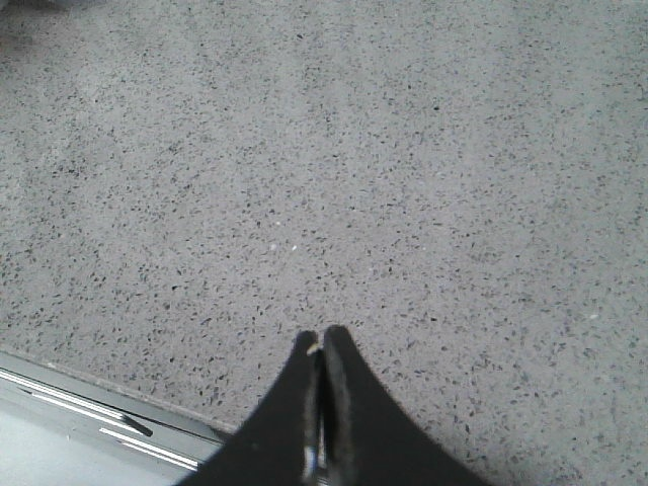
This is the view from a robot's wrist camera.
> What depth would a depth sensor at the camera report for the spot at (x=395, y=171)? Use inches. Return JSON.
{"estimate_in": 11.4}
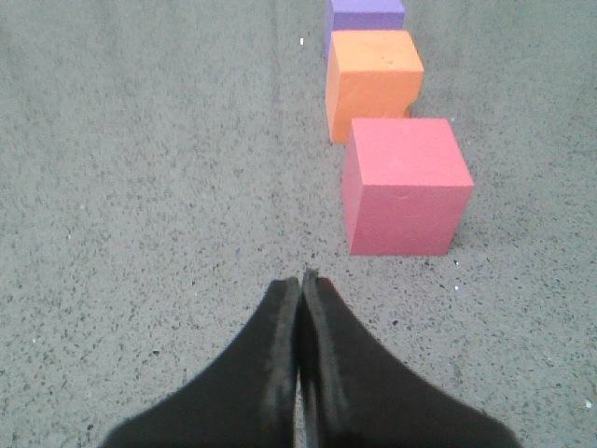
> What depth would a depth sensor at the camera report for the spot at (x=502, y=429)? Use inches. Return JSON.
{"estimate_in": 2.4}
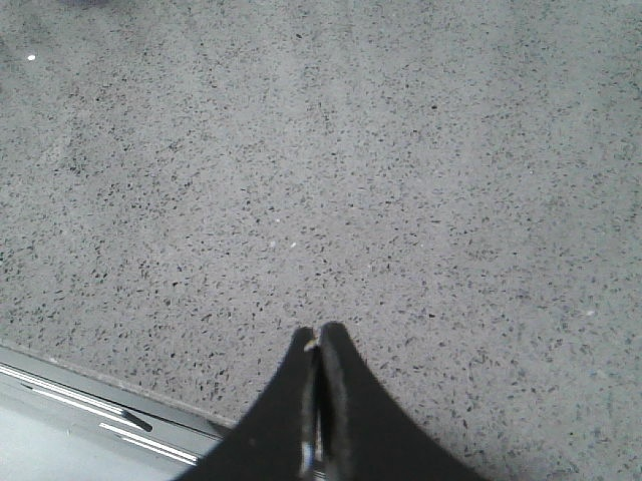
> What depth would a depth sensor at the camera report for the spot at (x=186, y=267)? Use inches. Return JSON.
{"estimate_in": 10.4}
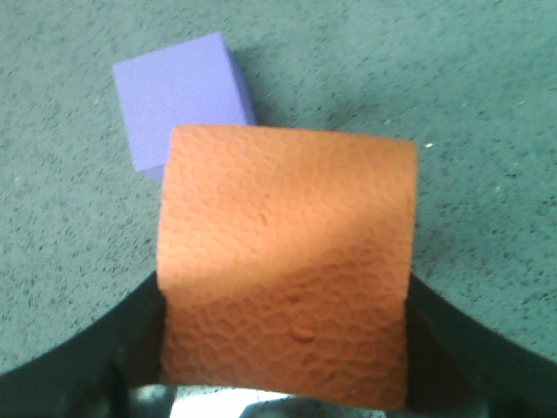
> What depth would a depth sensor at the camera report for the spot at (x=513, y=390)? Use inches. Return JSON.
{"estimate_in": 2.5}
